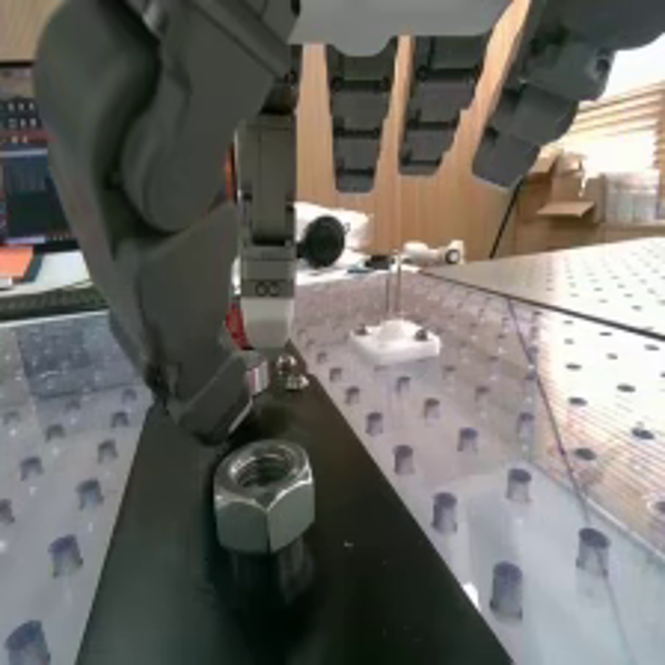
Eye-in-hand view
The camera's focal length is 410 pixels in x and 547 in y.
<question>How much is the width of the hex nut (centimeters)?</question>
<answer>1.8 cm</answer>
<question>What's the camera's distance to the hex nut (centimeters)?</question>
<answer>7.2 cm</answer>
